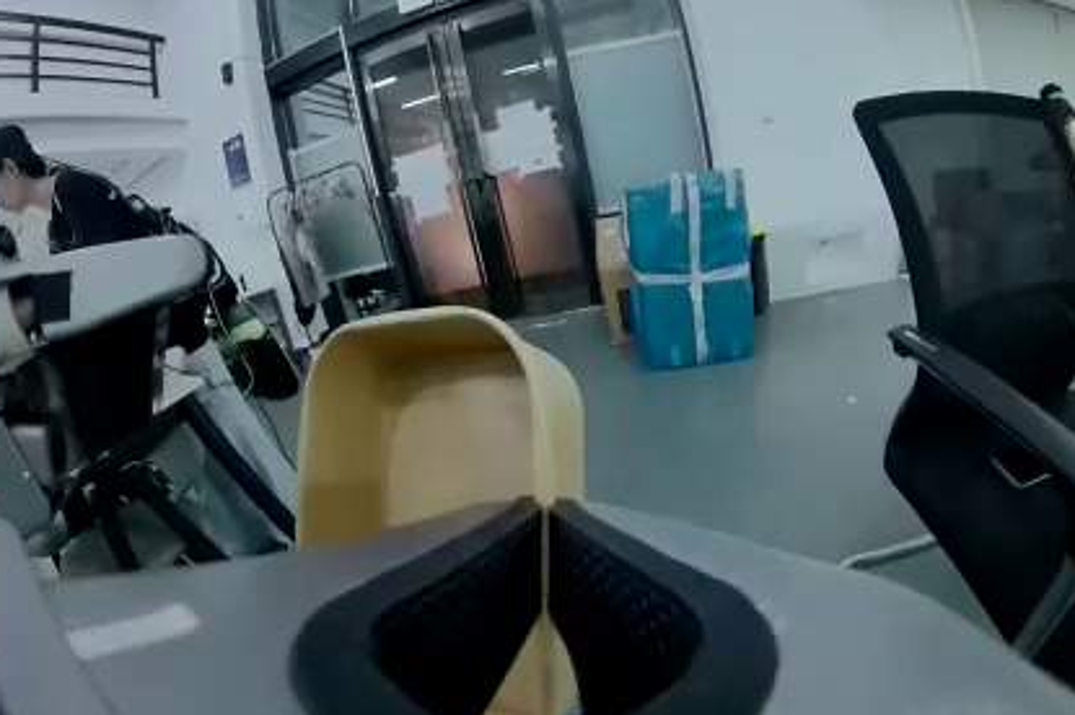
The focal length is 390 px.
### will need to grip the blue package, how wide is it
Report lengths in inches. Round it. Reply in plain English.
I'd estimate 19 inches.

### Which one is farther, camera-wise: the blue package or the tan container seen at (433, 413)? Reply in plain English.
The blue package sits farther back.

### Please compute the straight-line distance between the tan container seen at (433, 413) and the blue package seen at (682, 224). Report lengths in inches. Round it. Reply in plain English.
Approximately 62 inches.

